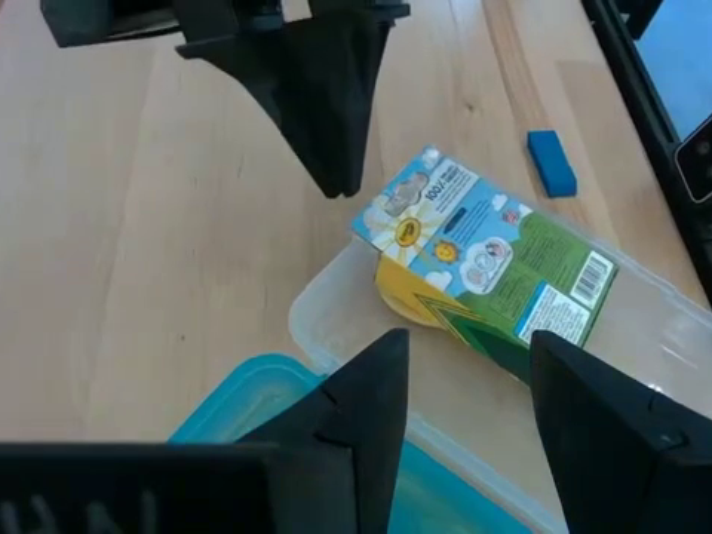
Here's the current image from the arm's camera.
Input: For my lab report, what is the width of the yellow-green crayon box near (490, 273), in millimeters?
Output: Somewhere near 76 mm.
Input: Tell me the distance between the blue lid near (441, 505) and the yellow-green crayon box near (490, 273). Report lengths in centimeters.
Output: About 10.5 cm apart.
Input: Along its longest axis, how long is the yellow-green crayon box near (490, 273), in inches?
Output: 4.6 in or so.
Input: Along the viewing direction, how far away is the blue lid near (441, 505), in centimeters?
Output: I'd estimate 21.1 cm.
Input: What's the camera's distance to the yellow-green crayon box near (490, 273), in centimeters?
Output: It's roughly 21.9 cm from the lens.
